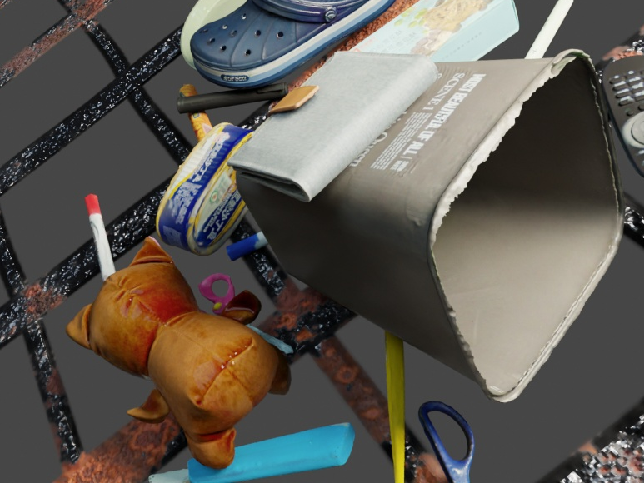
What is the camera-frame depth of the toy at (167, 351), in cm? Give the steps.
Opposite edges: (102, 282), (258, 404)
True span across the view ≈ 17.0 cm
Span in pixels = √((258 − 102)² + (404 − 282)²) = 198 px
Focal length ≈ 760 px
Depth = focal length × true span ÷ span in pixels = 760 × 17.0 ÷ 198 = 65.3 cm
